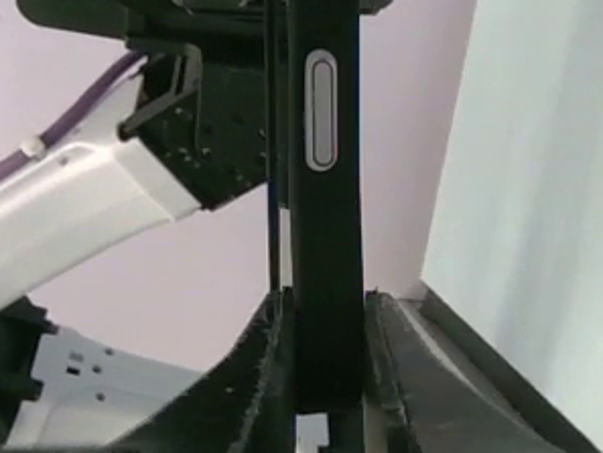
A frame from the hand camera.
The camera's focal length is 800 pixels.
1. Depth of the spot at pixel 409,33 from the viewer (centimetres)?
Approximately 81.9 centimetres.
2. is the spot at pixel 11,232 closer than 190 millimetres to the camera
No.
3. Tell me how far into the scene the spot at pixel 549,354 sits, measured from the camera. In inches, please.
Approximately 21.4 inches.
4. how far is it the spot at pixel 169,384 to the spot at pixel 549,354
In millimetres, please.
Approximately 258 millimetres.
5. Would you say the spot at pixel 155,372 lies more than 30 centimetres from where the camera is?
Yes.
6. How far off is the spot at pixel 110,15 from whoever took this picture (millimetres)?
Approximately 316 millimetres.
